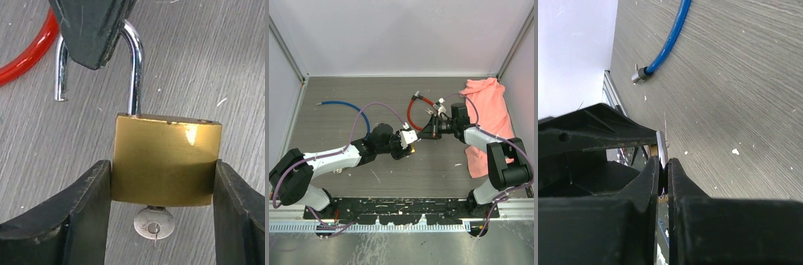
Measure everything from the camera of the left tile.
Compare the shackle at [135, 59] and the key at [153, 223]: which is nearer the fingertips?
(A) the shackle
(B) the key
B
